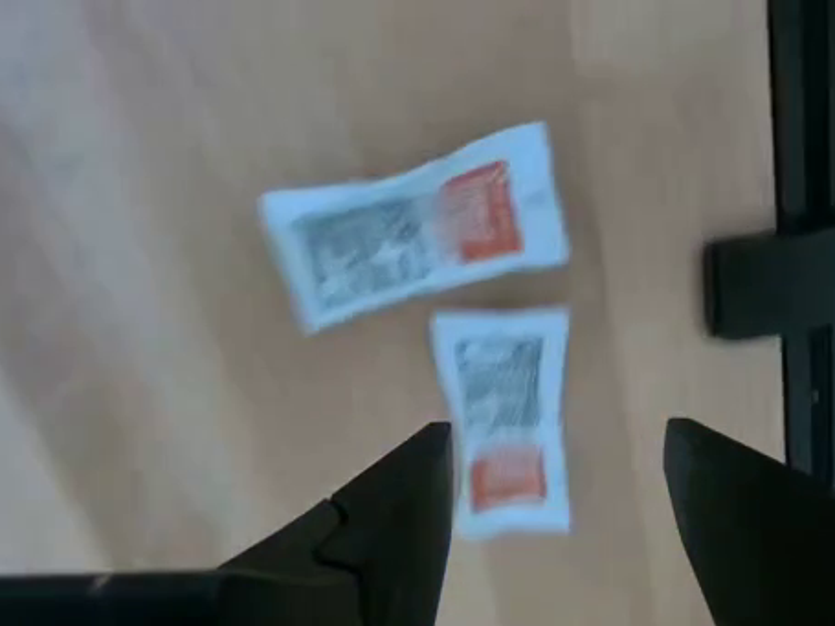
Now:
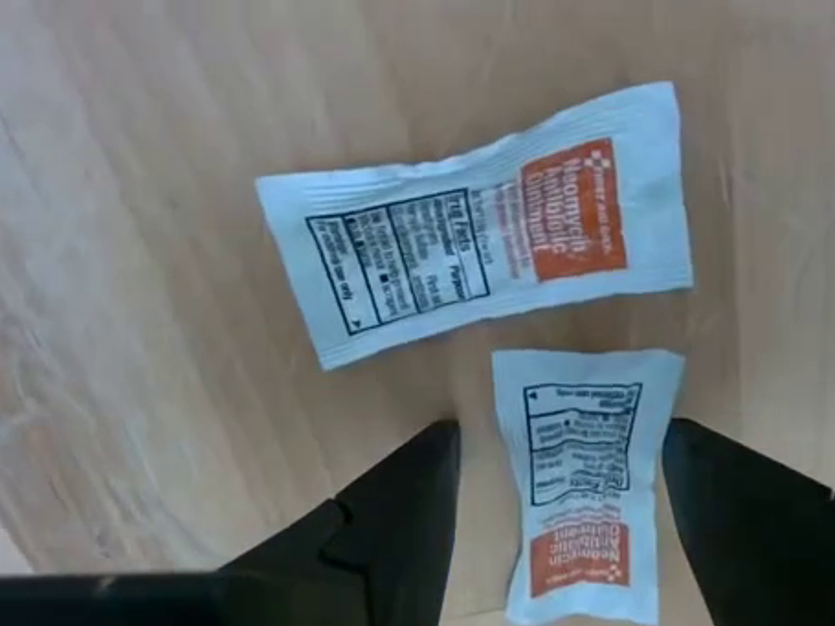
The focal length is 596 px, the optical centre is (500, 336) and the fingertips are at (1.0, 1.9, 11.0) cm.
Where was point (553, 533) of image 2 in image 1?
[486, 460]
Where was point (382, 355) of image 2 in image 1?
[352, 321]
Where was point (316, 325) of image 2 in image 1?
[303, 300]
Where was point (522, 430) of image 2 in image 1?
[457, 376]
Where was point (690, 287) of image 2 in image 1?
[568, 264]
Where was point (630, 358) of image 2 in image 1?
[532, 319]
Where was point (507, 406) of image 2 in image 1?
[446, 358]
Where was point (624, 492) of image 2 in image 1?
[537, 423]
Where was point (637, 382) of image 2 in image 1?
[539, 337]
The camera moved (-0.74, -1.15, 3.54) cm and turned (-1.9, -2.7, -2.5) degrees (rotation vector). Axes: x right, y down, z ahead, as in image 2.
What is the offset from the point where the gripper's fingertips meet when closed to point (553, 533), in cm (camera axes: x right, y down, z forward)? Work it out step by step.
Same point in image 1: (486, 460)
Lens distortion: small
With the camera's turn undone = (486, 460) rotated by (1.9, 2.7, 2.5) degrees = (509, 439)
Disparity in y = 439 − 533 = -94 px
Pixels from centre = 439 − 336 = 103 px
Depth = (focal length × move down − pixels from centre × move ahead) ÷ disparity = (596 × (-1.15) − 103 × 3.54) ÷ (-94) = (-685.4 − 364.62) ÷ (-94) = -1050.02 ÷ (-94) = 11.2 cm
Right of the camera = (x − centre x) × depth ÷ focal length = (553 − 500) × 11.2 ÷ 596 = 1.0 cm
Down from the camera = (y − centre y) × depth ÷ focal length = (533 − 336) × 11.2 ÷ 596 = 3.7 cm
Offset = (right, down, depth) − fingertips = (1.0, 3.7, 11.2) − (1.0, 1.9, 11.0) = (0.0, 1.8, 0.2) cm
Would the fingertips close on that exact spot? maybe
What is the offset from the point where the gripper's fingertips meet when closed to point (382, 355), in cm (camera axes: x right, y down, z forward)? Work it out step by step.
Same point in image 1: (352, 321)
Lens distortion: small
With the camera's turn undone = (352, 321) rotated by (1.9, 2.7, 2.5) degrees = (382, 296)
Disparity in y = 296 − 355 = -59 px
Pixels from centre = 296 − 336 = -40 px
Depth = (focal length × move down − pixels from centre × move ahead) ÷ disparity = (596 × (-1.15) − (-40) × 3.54) ÷ (-59) = (-685.4 − (-141.6)) ÷ (-59) = -543.8 ÷ (-59) = 9.2 cm
Right of the camera = (x − centre x) × depth ÷ focal length = (382 − 500) × 9.2 ÷ 596 = -1.8 cm
Down from the camera = (y − centre y) × depth ÷ focal length = (355 − 336) × 9.2 ÷ 596 = 0.3 cm
Offset = (right, down, depth) − fingertips = (-1.8, 0.3, 9.2) − (1.0, 1.9, 11.0) = (-2.8, -1.6, -1.8) cm
Would the fingertips close on that exact spot? no
